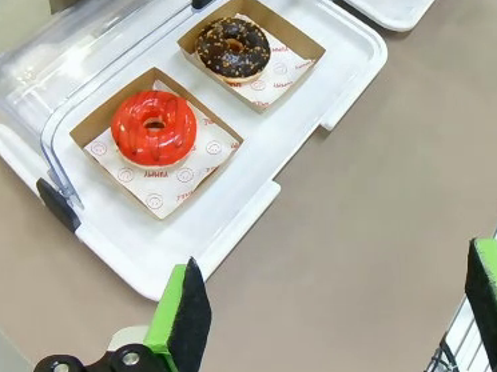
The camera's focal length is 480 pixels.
For the chocolate donut seen at 231,47 to end up at the red donut seen at 154,126, does it shift right or left?
Left.
which way does the chocolate donut seen at 231,47 need to move to get to the white display tray seen at 139,246? left or right?
Left.
Would the red donut seen at 154,126 turn out too wide for fingers spreading to 21 cm? Write 1 for yes and 0 for no.
0
When the chocolate donut seen at 231,47 is moved to the white display tray seen at 139,246, is the motion up or down in the image?
Down.
To head to the white display tray seen at 139,246, should the red donut seen at 154,126 move down or up in the image?
Down.
